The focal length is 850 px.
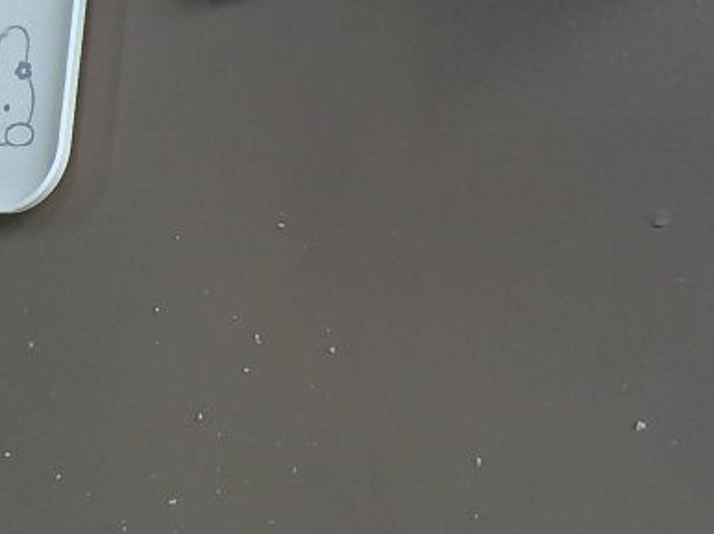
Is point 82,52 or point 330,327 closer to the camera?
point 330,327

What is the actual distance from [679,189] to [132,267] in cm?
24.2

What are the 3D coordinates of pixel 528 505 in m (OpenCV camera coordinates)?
(0.065, 0.091, 0.323)

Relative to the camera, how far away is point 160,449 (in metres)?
0.385

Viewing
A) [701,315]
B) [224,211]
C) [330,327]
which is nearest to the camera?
[701,315]

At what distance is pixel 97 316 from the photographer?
407mm

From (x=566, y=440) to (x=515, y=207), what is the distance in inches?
3.64

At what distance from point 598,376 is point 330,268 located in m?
0.119

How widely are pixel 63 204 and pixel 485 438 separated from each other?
0.771ft

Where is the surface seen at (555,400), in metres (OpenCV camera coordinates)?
(0.076, 0.051, 0.324)

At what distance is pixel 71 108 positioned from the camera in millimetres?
413

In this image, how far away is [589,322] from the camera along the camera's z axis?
32.3 centimetres

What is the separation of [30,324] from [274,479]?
0.152m

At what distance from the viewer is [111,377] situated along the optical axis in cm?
39.9

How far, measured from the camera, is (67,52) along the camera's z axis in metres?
0.415

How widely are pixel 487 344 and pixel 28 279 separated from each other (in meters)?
0.233

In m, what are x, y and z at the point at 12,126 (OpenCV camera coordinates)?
(-0.174, -0.071, 0.437)

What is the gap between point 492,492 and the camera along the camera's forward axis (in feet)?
1.076

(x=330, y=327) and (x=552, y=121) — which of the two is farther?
(x=330, y=327)

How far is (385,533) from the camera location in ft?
1.122

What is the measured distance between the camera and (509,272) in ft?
1.103

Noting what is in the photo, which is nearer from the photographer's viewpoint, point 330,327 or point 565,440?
point 565,440

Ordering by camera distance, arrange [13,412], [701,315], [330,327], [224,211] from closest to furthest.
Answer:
[701,315] → [330,327] → [224,211] → [13,412]
